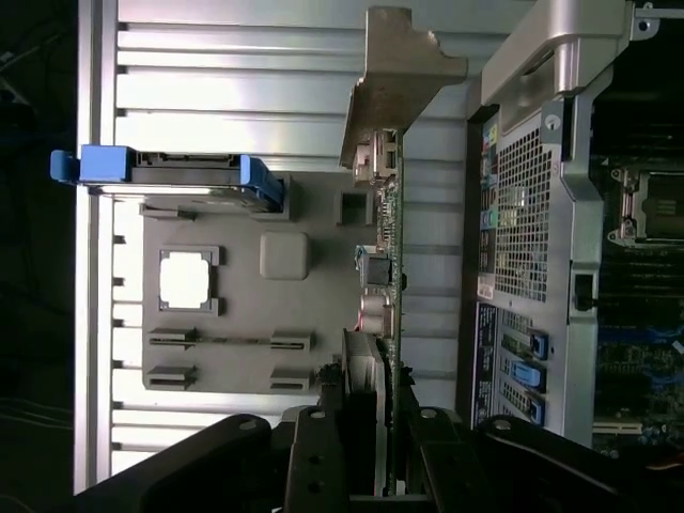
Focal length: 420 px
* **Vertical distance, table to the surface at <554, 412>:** 15.6 centimeters
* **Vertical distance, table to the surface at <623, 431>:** 2.5 centimeters
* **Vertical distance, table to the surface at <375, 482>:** 27.4 centimeters
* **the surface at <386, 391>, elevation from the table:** 27.0 centimeters
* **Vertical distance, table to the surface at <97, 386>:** 0.0 centimeters
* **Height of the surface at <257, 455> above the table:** 29.9 centimeters
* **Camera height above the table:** 39.4 centimeters
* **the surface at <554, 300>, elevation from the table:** 14.9 centimeters
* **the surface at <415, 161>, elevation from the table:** 0.0 centimeters
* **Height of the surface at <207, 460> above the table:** 30.8 centimeters
